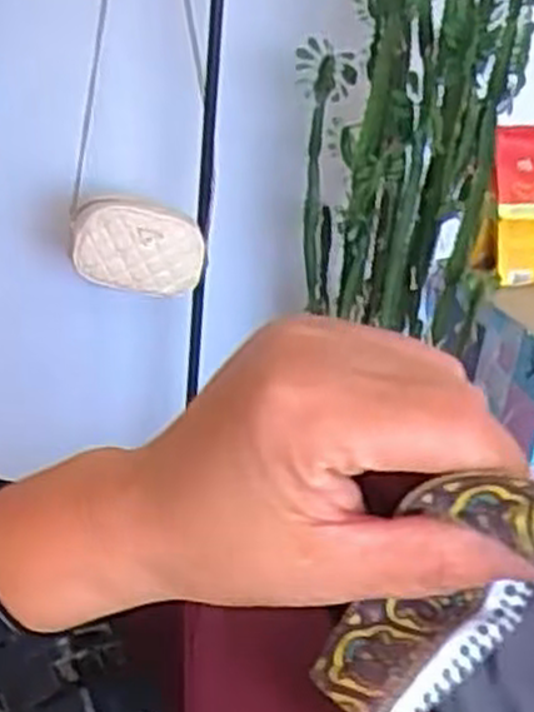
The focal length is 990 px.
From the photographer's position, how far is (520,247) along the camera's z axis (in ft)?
5.379

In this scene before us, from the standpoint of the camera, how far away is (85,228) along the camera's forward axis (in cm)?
133.7

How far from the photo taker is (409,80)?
1288mm

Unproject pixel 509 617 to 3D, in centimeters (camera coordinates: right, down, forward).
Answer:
(5.7, 6.3, 24.2)

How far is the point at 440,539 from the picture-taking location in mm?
231

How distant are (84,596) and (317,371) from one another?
98 millimetres

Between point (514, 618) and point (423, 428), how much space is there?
0.055 metres

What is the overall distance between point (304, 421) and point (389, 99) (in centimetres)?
114.1

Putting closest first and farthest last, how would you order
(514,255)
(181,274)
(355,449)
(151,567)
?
(355,449), (151,567), (181,274), (514,255)

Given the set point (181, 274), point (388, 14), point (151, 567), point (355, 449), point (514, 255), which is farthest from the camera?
point (514, 255)

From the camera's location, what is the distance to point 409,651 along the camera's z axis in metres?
0.236

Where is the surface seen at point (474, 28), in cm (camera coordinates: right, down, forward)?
(25.7, -41.1, 129.2)

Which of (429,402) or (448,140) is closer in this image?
(429,402)

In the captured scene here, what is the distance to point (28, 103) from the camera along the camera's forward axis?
1.495 metres

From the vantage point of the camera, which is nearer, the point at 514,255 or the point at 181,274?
the point at 181,274

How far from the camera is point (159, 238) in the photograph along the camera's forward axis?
135.0 cm

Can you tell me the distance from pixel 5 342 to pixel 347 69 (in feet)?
2.347

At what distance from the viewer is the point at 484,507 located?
219 millimetres

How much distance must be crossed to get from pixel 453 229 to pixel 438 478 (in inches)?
47.09

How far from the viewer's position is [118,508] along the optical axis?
0.262 meters

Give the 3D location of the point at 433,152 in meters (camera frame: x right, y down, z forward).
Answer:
(0.212, -0.263, 1.318)

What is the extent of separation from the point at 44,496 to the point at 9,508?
11 mm

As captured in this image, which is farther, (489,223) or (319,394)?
(489,223)
